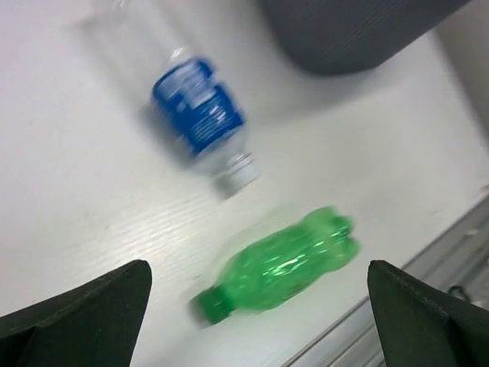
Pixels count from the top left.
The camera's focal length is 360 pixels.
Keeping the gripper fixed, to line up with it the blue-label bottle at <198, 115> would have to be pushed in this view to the right.
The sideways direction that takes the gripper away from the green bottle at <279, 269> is left.
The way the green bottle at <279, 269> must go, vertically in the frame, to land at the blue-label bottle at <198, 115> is up.
